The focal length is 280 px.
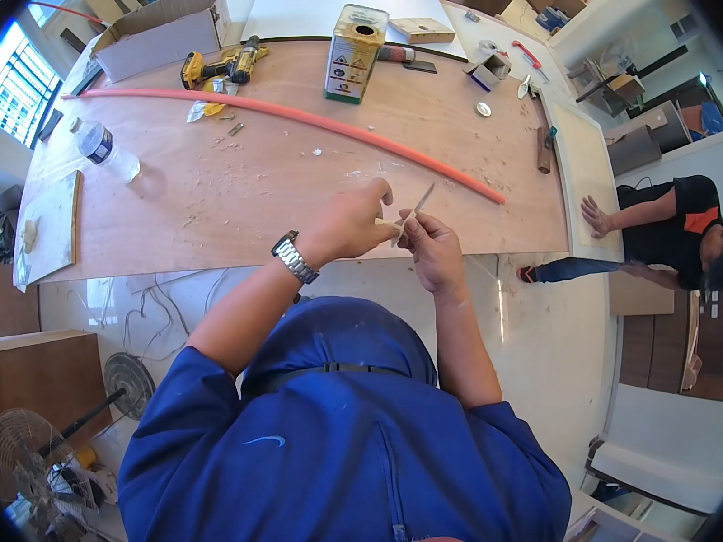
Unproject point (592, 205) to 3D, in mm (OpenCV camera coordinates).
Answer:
(872, -249, 759)

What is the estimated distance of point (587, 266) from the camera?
1199 millimetres

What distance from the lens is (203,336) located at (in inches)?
10.73

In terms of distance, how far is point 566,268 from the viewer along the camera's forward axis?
4.493ft

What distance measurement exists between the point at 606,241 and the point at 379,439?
3.820 ft

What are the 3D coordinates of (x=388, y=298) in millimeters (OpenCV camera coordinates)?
(140, 146, 1451)

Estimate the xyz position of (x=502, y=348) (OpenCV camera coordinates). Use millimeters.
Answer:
(919, 500, 1596)

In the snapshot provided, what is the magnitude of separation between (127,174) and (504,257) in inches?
72.84

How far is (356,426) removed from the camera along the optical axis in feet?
0.655

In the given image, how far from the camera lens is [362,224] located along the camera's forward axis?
0.323 m

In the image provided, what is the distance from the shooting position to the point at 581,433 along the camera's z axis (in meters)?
1.844

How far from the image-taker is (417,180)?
2.141 feet

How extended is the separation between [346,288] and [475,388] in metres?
1.059

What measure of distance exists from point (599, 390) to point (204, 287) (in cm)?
341.9

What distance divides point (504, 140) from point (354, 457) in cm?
91.4

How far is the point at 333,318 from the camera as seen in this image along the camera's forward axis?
13.84 inches

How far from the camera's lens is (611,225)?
0.735 m

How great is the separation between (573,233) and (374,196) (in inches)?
32.36
